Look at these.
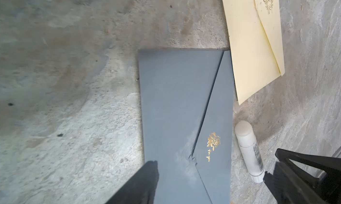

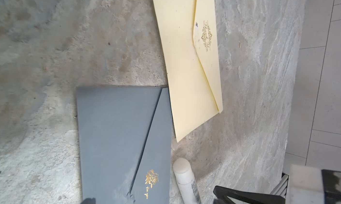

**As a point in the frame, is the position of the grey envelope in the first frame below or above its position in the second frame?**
above

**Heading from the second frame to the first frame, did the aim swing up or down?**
down

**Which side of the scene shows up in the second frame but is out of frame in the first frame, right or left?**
right

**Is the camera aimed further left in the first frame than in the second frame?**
yes

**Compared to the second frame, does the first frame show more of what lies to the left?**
yes

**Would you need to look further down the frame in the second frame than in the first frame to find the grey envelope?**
yes

